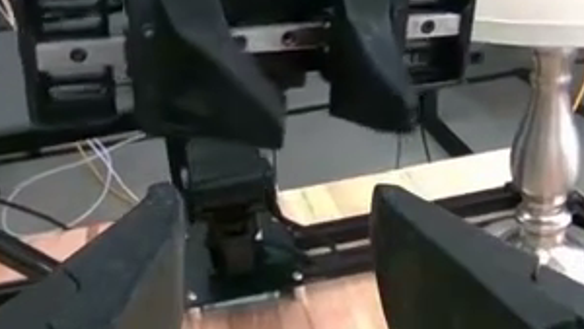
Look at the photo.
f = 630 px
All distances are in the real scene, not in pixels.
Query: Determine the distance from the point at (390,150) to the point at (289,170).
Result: Around 17.3 in, point to point.
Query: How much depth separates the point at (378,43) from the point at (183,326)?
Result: About 16.0 in further away.
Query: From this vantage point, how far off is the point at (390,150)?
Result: About 106.8 in from the camera.
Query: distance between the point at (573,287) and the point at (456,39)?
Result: I'd say 8.6 in.
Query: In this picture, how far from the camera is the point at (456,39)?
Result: Around 10.9 in.
